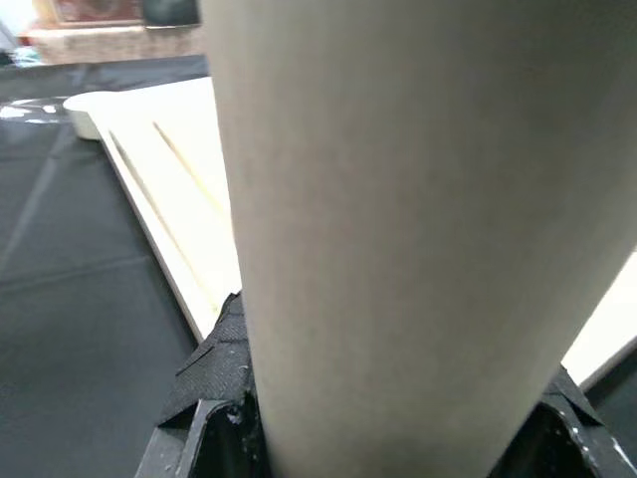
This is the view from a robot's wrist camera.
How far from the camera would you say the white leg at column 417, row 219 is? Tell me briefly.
Close to 1.7 in.

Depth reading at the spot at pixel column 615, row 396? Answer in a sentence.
The spot at pixel column 615, row 396 sits about 7.0 in away.

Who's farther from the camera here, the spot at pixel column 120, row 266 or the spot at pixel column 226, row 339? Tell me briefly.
The spot at pixel column 120, row 266, I'd say.

